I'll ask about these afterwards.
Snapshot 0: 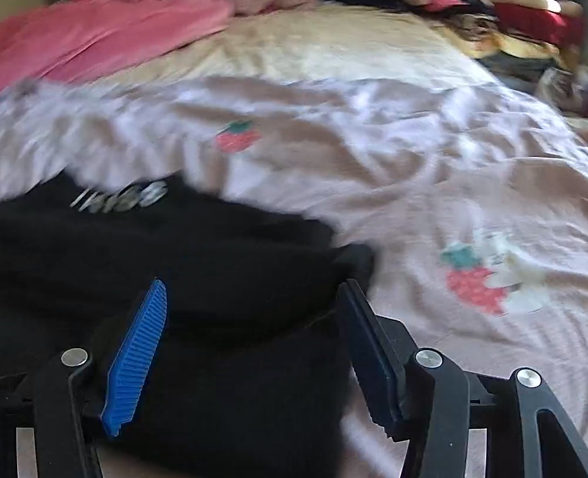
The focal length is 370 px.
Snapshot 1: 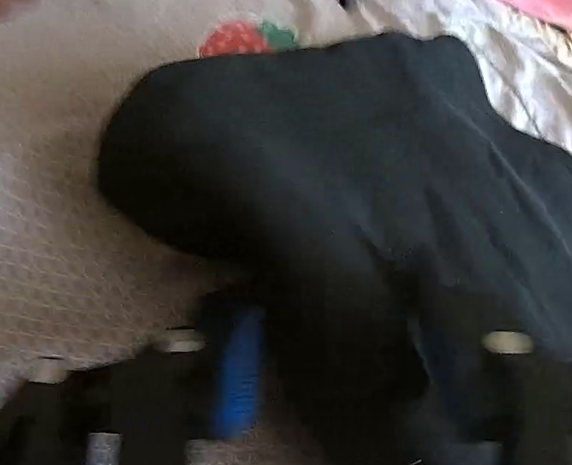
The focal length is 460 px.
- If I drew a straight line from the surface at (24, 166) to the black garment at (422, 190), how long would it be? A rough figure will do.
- A straight line from the surface at (24, 166) to the black garment at (422, 190) would be 13 cm long.
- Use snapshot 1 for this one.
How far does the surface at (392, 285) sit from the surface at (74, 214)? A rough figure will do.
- From the surface at (74, 214) to the surface at (392, 285) it is 9 cm.
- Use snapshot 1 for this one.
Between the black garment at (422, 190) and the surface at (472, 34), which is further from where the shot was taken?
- Checking the surface at (472, 34) against the black garment at (422, 190), the farther from the camera turns out to be the surface at (472, 34).
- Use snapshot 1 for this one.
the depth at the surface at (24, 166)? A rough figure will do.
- The image puts the surface at (24, 166) at a depth of 13 cm.
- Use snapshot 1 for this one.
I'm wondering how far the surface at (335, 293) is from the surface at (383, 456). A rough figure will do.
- A string stretched from the surface at (383, 456) to the surface at (335, 293) would measure 4 cm.
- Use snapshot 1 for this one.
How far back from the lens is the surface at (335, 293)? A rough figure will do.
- The camera is separated from the surface at (335, 293) by 11 cm.
